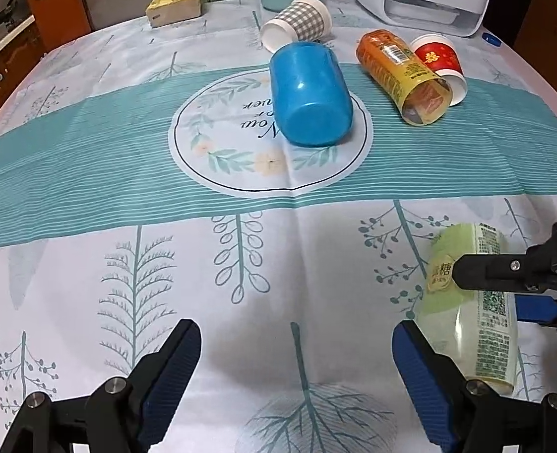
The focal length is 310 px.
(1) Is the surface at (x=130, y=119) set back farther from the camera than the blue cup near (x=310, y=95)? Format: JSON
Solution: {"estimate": true}
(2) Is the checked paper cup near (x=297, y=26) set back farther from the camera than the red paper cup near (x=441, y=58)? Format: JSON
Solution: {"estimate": true}
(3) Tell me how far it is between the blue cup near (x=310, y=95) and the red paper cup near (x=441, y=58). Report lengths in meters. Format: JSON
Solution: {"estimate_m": 0.193}
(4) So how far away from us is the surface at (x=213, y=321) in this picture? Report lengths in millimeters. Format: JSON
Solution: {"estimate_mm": 188}
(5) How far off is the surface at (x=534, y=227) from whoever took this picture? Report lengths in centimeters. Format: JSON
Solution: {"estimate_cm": 22.3}
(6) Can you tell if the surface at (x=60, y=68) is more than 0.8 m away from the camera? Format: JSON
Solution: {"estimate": false}
